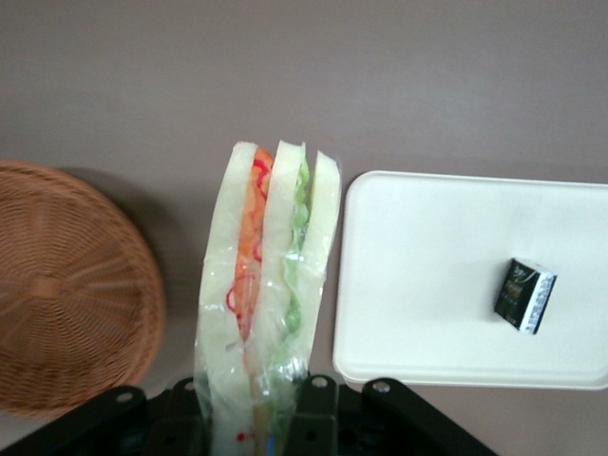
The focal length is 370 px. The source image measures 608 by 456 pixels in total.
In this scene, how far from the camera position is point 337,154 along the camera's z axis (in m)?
0.42

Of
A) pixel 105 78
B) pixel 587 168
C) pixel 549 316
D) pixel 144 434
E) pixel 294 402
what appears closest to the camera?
pixel 144 434

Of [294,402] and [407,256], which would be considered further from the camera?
[407,256]

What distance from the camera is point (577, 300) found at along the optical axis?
0.46 metres

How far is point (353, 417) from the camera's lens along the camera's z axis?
0.350 feet

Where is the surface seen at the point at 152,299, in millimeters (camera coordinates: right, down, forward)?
(-167, 72, 397)

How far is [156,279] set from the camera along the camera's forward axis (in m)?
0.39

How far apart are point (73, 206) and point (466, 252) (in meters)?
0.45

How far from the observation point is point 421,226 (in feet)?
1.42

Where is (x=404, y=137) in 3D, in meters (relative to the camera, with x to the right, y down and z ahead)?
(0.110, -0.108, 0.413)

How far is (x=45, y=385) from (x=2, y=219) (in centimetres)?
20.4

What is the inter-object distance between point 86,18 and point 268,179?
0.39 m

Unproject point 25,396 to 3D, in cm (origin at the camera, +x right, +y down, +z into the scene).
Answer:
(-33.5, 19.5, 43.7)

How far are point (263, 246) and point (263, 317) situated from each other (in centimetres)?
2.4

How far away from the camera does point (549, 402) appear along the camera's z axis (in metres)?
0.49

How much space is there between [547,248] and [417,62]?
0.27m

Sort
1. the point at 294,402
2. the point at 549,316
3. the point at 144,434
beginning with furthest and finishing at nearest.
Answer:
1. the point at 549,316
2. the point at 294,402
3. the point at 144,434

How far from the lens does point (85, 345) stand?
1.477 ft

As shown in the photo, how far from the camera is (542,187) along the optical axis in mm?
424

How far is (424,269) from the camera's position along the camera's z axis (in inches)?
17.50

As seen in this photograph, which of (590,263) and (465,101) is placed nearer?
(465,101)

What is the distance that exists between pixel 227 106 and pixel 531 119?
13.36 inches

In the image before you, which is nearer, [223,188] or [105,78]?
[223,188]
